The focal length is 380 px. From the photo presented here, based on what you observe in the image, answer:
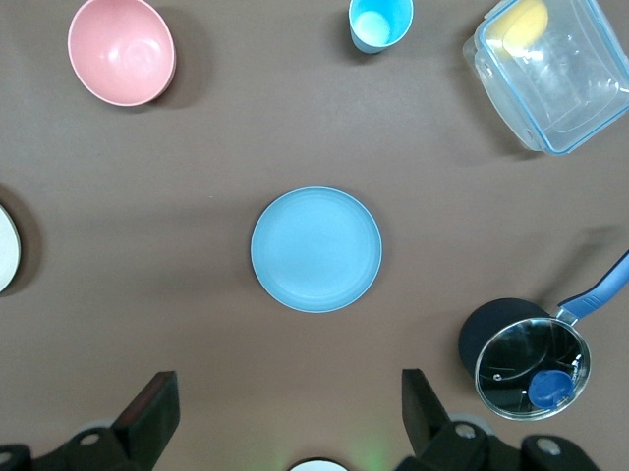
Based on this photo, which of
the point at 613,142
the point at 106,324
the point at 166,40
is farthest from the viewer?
the point at 106,324

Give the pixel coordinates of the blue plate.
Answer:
(315, 249)

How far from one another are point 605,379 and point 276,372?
1.862 feet

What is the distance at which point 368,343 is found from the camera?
2.092ft

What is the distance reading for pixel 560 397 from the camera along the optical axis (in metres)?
0.52

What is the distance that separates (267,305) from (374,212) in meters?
0.23

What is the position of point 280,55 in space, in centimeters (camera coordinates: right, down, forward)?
(-5.2, -25.9, 53.9)

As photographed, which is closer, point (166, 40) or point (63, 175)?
point (166, 40)

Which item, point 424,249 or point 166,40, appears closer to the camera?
point 166,40

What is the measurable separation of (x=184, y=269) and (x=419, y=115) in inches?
17.05

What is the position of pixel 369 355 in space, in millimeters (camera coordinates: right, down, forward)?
(88, 201, 643)

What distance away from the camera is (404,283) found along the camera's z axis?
2.015 ft

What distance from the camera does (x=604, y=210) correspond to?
0.58 meters

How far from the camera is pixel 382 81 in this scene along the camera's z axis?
54.6 centimetres

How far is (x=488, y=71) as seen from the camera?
49.5 centimetres

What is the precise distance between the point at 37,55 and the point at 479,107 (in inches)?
25.22

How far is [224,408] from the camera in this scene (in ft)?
2.18

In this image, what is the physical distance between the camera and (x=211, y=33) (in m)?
0.53
